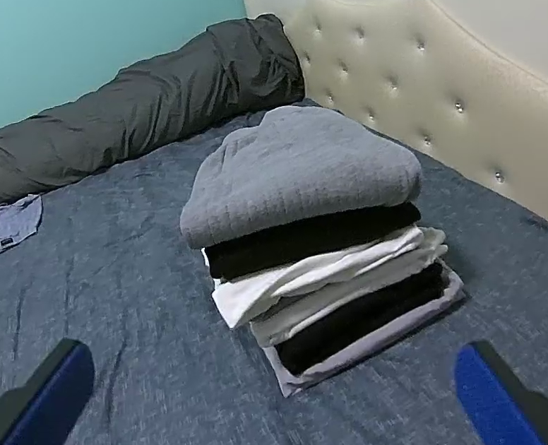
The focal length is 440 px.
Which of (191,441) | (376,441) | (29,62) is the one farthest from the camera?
(29,62)

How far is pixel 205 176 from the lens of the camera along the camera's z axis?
1.738 ft

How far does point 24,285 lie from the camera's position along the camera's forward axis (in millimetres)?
804

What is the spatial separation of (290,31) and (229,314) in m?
0.982

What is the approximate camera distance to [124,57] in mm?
1340

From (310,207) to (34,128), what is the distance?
3.683 feet

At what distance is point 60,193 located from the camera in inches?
44.42

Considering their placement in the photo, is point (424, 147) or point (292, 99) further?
point (292, 99)

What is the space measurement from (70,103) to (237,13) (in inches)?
25.56

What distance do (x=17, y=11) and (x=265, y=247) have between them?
1.299m

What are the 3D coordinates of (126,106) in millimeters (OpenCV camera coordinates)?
(-427, -338, 1190)

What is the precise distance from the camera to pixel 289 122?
537 mm

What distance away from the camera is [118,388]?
548mm

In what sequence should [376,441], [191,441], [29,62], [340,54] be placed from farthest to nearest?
[29,62] → [340,54] → [191,441] → [376,441]

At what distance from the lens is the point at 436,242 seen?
473 millimetres

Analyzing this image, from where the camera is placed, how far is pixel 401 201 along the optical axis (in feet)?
1.418

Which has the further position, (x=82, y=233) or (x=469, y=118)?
(x=82, y=233)

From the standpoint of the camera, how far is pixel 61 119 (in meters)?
1.197

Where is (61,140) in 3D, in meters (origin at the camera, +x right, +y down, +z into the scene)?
(-0.617, -0.238, 1.152)

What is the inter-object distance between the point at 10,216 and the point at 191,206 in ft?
2.874

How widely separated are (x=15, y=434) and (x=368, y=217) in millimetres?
414

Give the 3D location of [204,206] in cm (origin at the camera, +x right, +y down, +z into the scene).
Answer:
(-7.0, -1.6, 43.6)

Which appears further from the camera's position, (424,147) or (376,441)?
(424,147)
